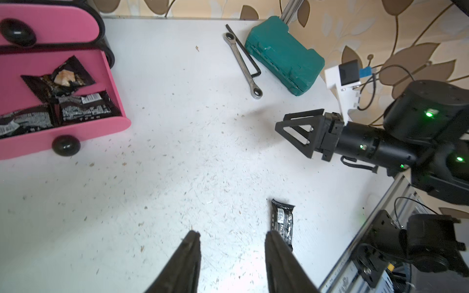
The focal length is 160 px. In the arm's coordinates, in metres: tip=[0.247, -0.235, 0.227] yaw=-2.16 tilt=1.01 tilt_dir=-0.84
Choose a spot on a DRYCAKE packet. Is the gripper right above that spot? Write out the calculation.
DRYCAKE packet: pixel (90, 107)
Going straight down, the gripper lands at: (187, 238)
Error right in the picture ≈ -0.184 m
Error up in the picture ≈ 0.181 m
Picture right, in the arm's axes = (cos(yaw), sin(yaw)) = (cos(-2.16), sin(-2.16)) = (-0.556, -0.831)
Picture up, in the arm's axes = (-sin(yaw), cos(yaw)) = (0.831, -0.556)
Move = error right × picture right + error up × picture up = -0.184 × (-0.556, -0.831) + 0.181 × (0.831, -0.556) = (0.253, 0.052) m
Target = tip + move = (0.247, -0.235) + (0.253, 0.052) = (0.500, -0.183) m
Length of the move = √(0.253² + 0.052²) = 0.258 m
Lined up (within 0.02 m)? 0.258 ≥ 0.02, so no
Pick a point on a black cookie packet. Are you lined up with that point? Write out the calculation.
Black cookie packet: pixel (282, 210)
Going straight down, the gripper lands at: (187, 238)
Error right in the picture ≈ 0.182 m
Error up in the picture ≈ 0.047 m
Picture right, in the arm's axes = (cos(yaw), sin(yaw)) = (cos(-2.16), sin(-2.16)) = (-0.556, -0.831)
Picture up, in the arm's axes = (-sin(yaw), cos(yaw)) = (0.831, -0.556)
Move = error right × picture right + error up × picture up = 0.182 × (-0.556, -0.831) + 0.047 × (0.831, -0.556) = (-0.062, -0.177) m
Target = tip + move = (0.247, -0.235) + (-0.062, -0.177) = (0.185, -0.412) m
Length of the move = √((-0.062)² + (-0.177)²) = 0.188 m
Lined up (within 0.02 m)? 0.188 ≥ 0.02, so no
